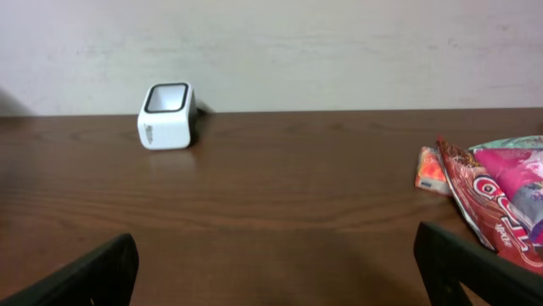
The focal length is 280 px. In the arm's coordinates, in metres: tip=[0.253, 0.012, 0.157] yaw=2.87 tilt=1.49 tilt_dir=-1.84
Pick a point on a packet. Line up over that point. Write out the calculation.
Packet: pixel (485, 206)
Going straight down, the gripper lands: below the picture
Offset right in the picture ≈ 0.233 m
Offset up in the picture ≈ 0.169 m
Picture right, in the arm's axes = (cos(yaw), sin(yaw)) = (cos(2.87), sin(2.87)) = (-0.963, 0.268)
Picture up, in the arm's axes = (-sin(yaw), cos(yaw)) = (-0.268, -0.963)
Move = offset right × picture right + offset up × picture up = 0.233 × (-0.963, 0.268) + 0.169 × (-0.268, -0.963) = (-0.270, -0.100) m
Target = tip + move = (0.253, 0.012) + (-0.270, -0.100) = (-0.017, -0.088) m
Distance to move = √((-0.270)² + (-0.100)²) = 0.288 m
Already lined up (within 0.02 m)? 0.288 ≥ 0.02, so no
